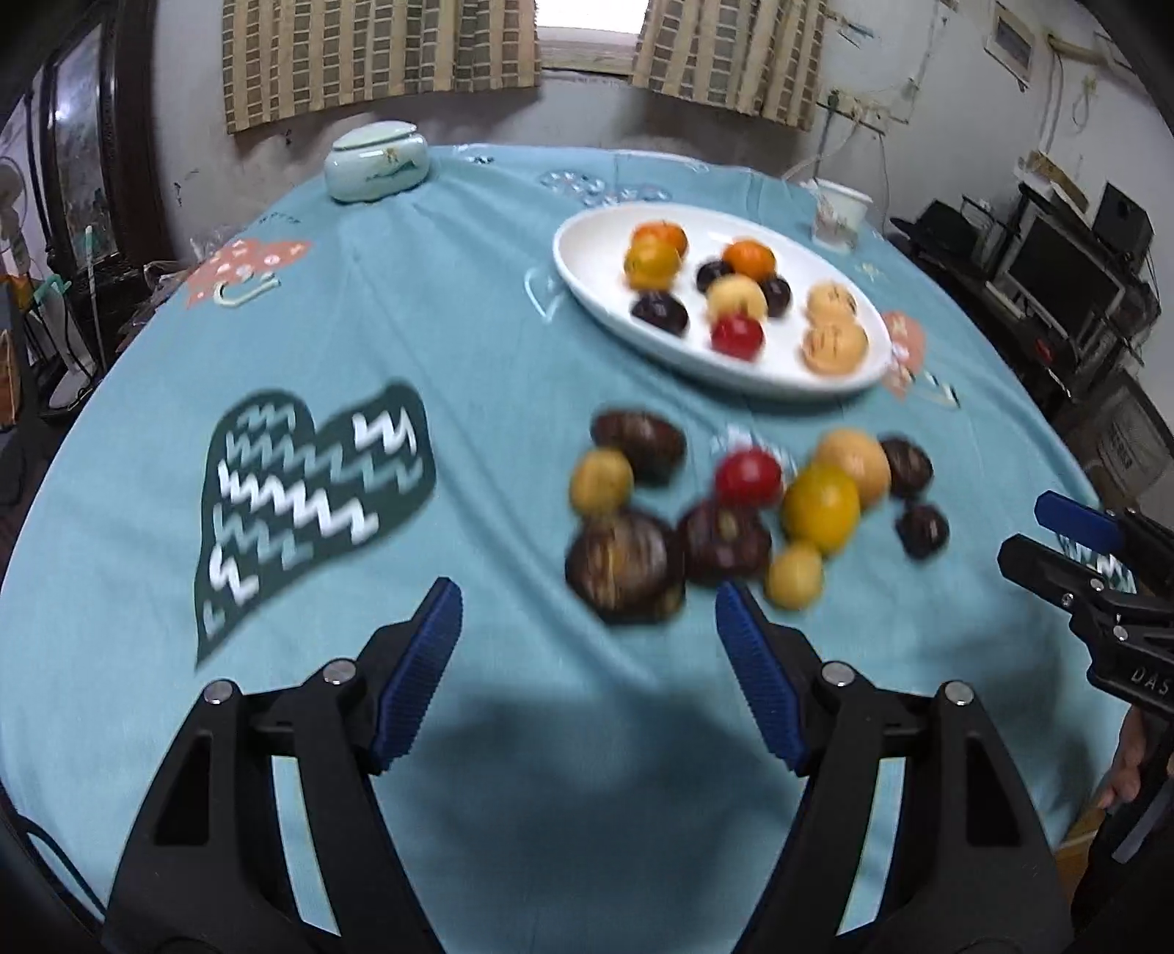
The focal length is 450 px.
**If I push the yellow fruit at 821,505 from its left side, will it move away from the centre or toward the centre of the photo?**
away from the centre

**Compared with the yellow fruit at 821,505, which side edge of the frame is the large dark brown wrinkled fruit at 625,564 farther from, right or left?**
right

